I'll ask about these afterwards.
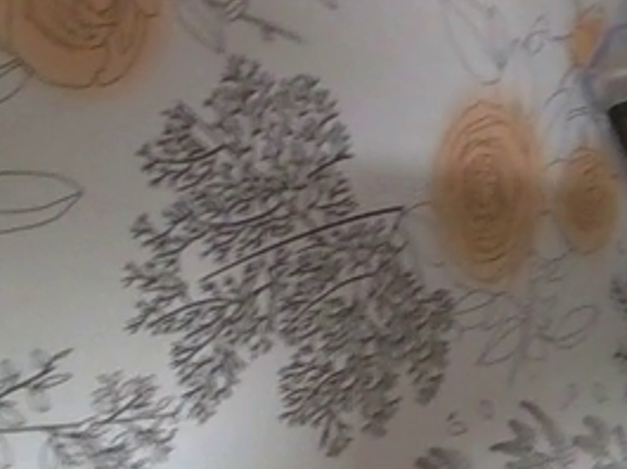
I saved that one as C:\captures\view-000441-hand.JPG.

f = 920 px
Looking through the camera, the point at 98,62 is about 0.133 metres away.
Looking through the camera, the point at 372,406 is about 0.181 metres away.
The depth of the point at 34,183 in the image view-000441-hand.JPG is 0.127 metres.
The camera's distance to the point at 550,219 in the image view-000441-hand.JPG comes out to 0.221 metres.
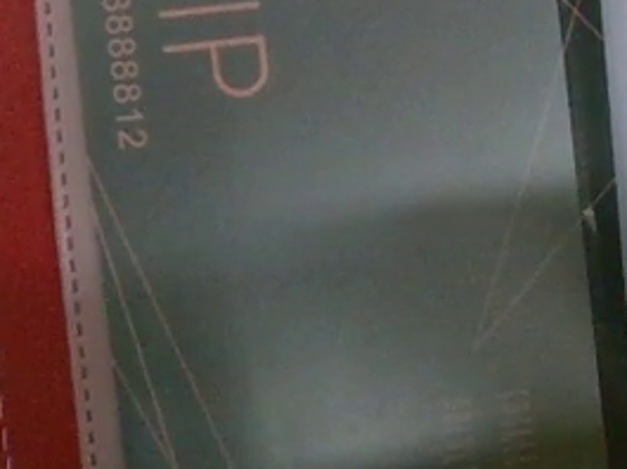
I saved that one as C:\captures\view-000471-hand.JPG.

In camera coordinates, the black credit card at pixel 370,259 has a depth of 0.094 metres.
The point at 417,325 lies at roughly 0.095 metres from the camera.
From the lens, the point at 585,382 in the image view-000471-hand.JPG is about 0.097 metres away.
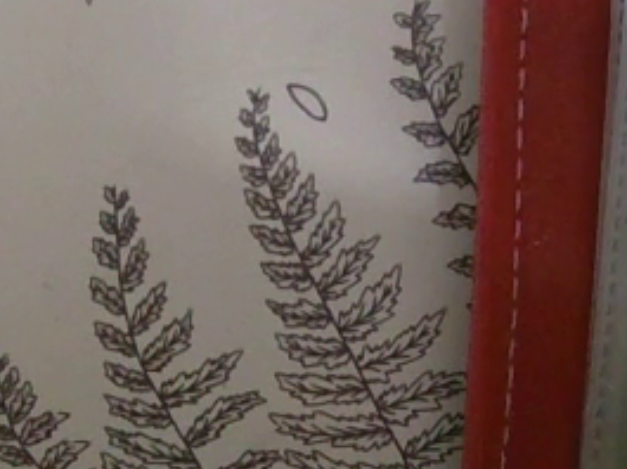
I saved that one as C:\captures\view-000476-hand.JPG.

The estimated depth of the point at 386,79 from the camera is 0.098 metres.
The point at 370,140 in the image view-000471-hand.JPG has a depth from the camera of 0.093 metres.
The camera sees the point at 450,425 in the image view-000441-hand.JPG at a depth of 0.198 metres.
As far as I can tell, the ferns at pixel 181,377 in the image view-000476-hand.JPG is 0.099 metres from the camera.
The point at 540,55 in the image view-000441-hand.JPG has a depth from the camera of 0.215 metres.
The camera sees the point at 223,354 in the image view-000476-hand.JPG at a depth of 0.100 metres.
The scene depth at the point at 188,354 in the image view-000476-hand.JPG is 0.099 metres.
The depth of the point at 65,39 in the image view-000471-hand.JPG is 0.090 metres.
